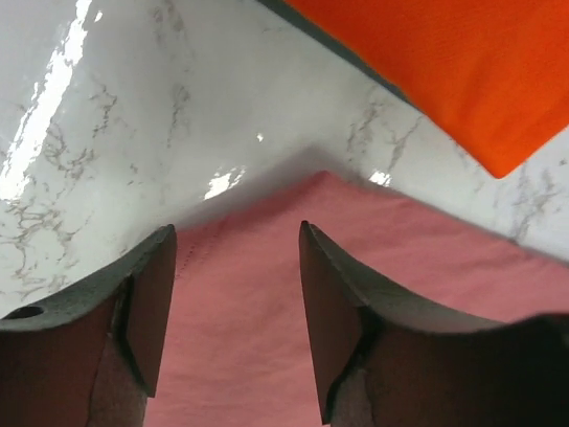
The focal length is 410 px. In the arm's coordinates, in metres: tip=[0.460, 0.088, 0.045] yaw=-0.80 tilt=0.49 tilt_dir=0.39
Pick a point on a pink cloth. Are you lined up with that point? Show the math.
Pink cloth: at (235, 373)
Going straight down, the gripper lands at: (221, 196)
Offset right in the picture ≈ 0.006 m
Offset up in the picture ≈ -0.114 m
Picture right, in the arm's axes = (cos(yaw), sin(yaw)) = (cos(-0.80), sin(-0.80)) = (0.697, -0.717)
Picture up, in the arm's axes = (-sin(yaw), cos(yaw)) = (0.717, 0.697)
Move = offset right × picture right + offset up × picture up = 0.006 × (0.697, -0.717) + (-0.114) × (0.717, 0.697) = (-0.078, -0.084) m
Goal = tip + move = (0.460, 0.088) + (-0.078, -0.084) = (0.382, 0.004) m
Distance to move = √((-0.078)² + (-0.084)²) = 0.115 m
Lined up (within 0.02 m)? 0.115 ≥ 0.02, so no
